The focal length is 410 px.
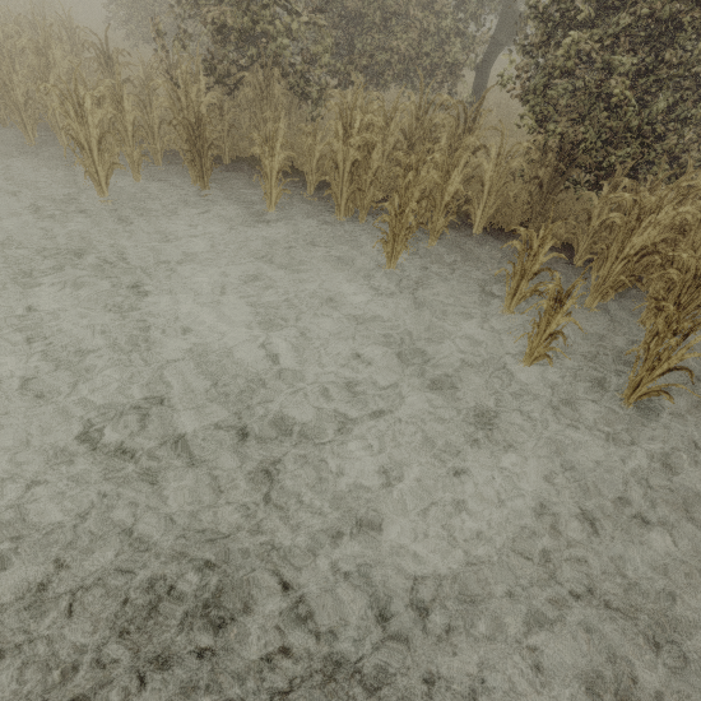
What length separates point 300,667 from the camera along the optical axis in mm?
2493

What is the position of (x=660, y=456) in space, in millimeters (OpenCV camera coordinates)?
(2929, 1005, 4021)

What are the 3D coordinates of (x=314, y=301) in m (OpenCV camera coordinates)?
(-0.49, -0.64, 5.29)

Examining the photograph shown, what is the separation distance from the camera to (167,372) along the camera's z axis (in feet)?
13.5

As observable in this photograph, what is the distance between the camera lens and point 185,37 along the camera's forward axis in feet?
26.9

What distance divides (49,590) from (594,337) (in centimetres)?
602

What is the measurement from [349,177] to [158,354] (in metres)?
4.35

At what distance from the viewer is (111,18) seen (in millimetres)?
16387

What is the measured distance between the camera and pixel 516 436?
4.02 metres

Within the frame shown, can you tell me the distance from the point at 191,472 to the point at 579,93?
24.5 feet

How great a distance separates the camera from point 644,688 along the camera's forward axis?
8.65ft

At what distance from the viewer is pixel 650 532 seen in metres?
3.43

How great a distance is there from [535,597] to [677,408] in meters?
2.90

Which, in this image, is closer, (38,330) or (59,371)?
(59,371)

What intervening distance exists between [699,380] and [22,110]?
40.1ft

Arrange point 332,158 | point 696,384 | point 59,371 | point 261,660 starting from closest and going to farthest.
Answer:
point 261,660 → point 59,371 → point 696,384 → point 332,158

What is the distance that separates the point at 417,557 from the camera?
3.06 metres

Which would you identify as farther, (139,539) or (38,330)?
(38,330)

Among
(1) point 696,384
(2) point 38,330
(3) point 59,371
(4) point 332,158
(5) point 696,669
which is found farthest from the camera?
(4) point 332,158

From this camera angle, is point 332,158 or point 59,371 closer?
point 59,371

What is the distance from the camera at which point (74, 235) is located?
5.88 m

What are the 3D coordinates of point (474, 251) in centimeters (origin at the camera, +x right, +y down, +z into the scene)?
(200, -161, 673)

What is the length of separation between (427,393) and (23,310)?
4.70 metres
